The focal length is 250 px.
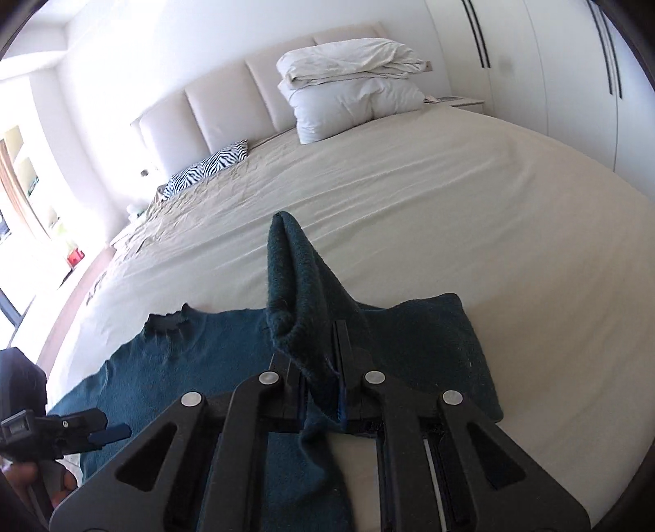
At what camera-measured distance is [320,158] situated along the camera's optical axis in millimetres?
686

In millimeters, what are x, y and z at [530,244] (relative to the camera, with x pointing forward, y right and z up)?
(232, 257, 23)

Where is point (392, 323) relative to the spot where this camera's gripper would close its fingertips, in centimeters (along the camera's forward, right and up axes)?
(10.0, 6.7, -2.1)

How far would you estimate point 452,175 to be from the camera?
0.395 meters

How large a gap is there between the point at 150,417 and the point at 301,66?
103.5 cm

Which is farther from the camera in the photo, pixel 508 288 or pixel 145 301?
pixel 145 301

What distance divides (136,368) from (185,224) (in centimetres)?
52.1

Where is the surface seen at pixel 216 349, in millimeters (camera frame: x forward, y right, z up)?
(279, -127, -104)

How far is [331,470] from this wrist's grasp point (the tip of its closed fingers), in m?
0.128

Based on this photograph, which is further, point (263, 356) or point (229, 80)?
point (229, 80)

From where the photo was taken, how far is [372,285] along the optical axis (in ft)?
0.937

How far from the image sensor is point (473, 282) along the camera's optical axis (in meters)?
0.236

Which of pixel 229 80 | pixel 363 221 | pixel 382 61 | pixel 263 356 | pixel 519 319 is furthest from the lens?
pixel 229 80

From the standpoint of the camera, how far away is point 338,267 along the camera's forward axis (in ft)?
1.062

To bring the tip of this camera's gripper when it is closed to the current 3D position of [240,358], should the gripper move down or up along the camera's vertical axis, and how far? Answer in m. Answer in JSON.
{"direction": "down", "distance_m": 0.068}

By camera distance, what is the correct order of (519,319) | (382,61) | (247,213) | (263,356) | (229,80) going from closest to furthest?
(519,319) → (263,356) → (247,213) → (382,61) → (229,80)

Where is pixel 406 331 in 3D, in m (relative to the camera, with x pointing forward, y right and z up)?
(0.219, 0.079, -0.062)

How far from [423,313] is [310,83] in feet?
2.997

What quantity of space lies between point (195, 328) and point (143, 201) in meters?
1.956

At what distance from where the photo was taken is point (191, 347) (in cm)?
29.3

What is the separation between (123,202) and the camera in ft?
5.431

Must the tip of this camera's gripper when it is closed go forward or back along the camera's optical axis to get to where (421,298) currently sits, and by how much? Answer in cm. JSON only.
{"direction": "forward", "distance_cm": 11.8}

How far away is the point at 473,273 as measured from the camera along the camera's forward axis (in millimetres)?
243

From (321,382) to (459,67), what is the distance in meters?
2.158

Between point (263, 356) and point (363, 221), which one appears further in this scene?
point (363, 221)

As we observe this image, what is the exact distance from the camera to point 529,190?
0.295 m

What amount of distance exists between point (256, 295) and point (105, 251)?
6.734 feet
